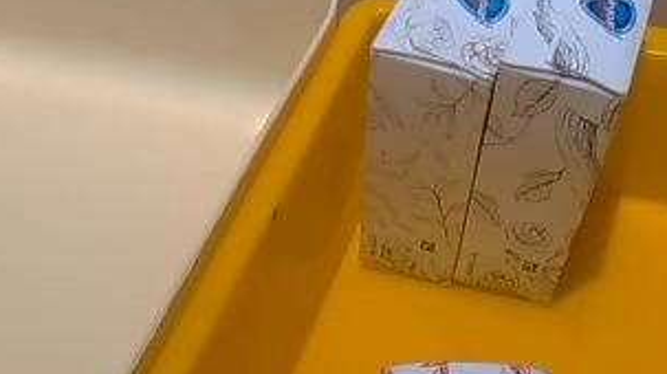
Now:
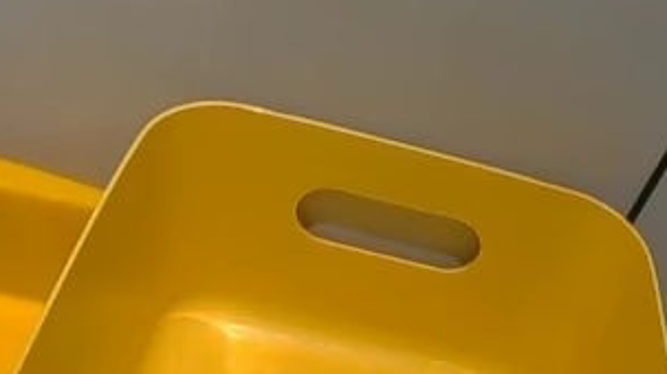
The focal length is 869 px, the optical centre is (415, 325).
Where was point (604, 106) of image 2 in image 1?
out of view
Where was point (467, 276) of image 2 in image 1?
out of view
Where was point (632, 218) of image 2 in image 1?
out of view
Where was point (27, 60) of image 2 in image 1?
out of view
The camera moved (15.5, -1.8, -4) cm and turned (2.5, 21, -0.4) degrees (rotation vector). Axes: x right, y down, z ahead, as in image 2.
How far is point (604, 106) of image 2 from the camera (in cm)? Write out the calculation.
Match in image 1: out of view, so can't triangulate
Depth: about 32.5 cm
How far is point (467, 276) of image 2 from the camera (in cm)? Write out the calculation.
Match in image 1: out of view, so can't triangulate
Depth: about 38.8 cm
